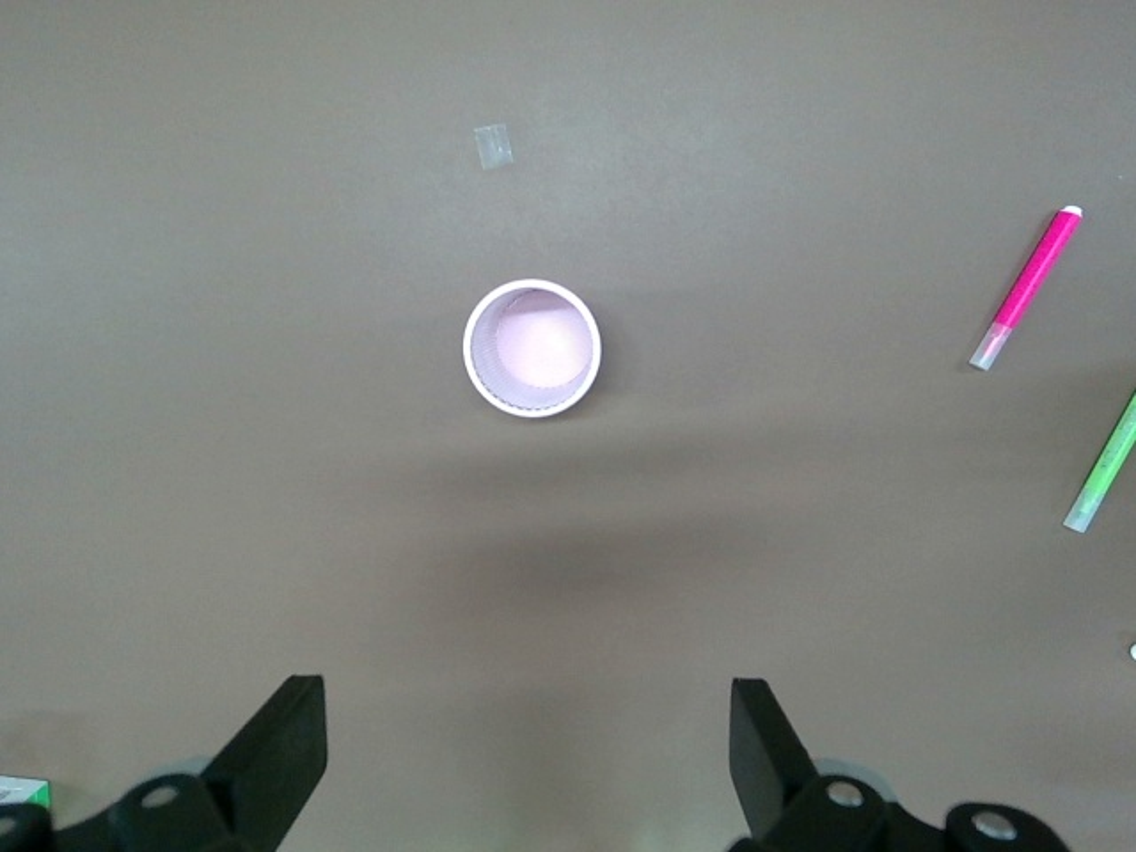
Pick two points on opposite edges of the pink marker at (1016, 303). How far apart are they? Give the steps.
Physical size ≈ 13.3 cm
Edges: (978, 367), (1074, 206)
Size in pixels = sqrt((1074 - 978)^2 + (367 - 206)^2) = 187 px
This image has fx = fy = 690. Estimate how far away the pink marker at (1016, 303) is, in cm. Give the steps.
Distance from the camera = focal length * physical size / size in pixels = 690 * 13.3 / 187 = 49.1 cm
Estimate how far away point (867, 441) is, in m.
0.552
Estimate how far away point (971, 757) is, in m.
0.605
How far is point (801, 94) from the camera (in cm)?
50.2
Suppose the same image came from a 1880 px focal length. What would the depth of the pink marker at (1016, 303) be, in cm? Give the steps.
Distance from the camera = focal length * physical size / size in pixels = 1880 * 13.3 / 187 = 133.7 cm
